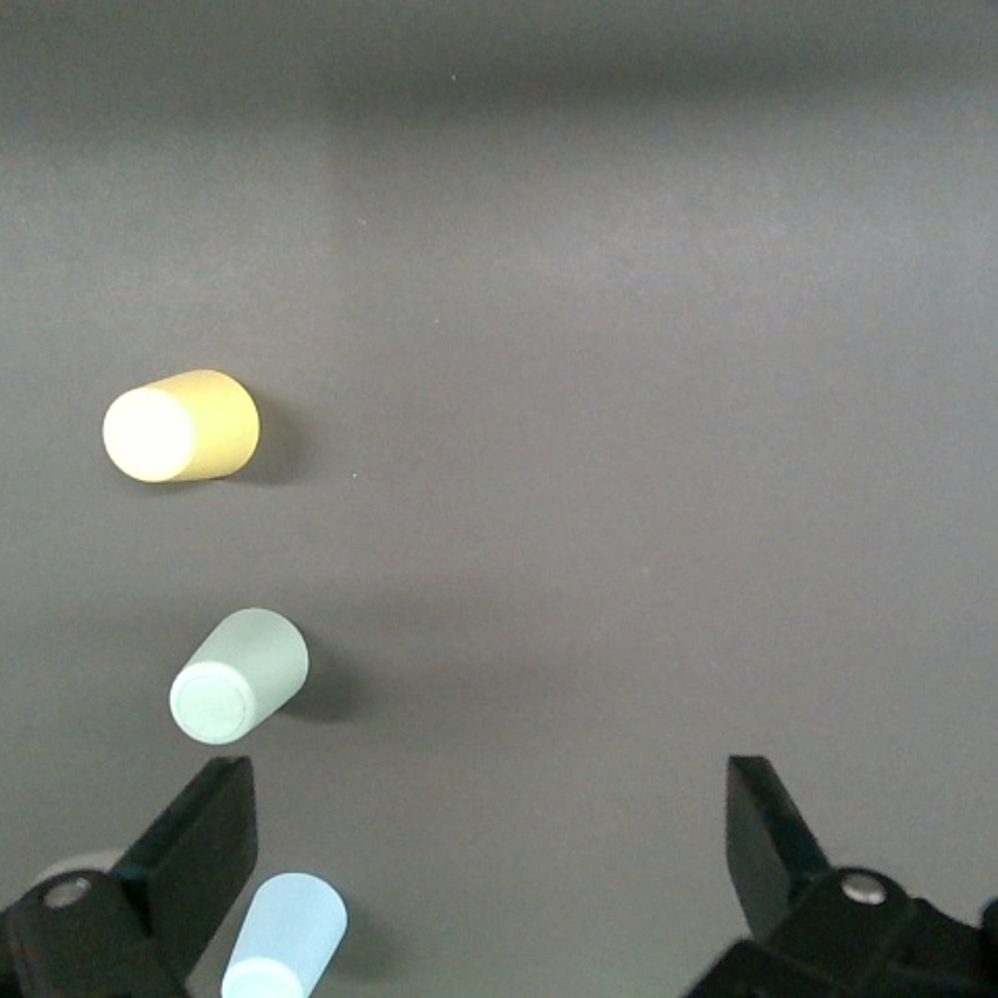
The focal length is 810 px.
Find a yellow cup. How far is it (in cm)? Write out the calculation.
Pixel: (186, 427)
Opposite edges: (106, 449), (257, 411)
Apparent span = √((257 − 106)² + (449 − 411)²) = 156 px
Physical span ≈ 10.2 cm
Depth = focal length × physical span / apparent span = 810 × 10.2 / 156 = 53.0 cm
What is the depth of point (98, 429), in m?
0.56
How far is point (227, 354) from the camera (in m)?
0.55
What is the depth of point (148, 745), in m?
0.61
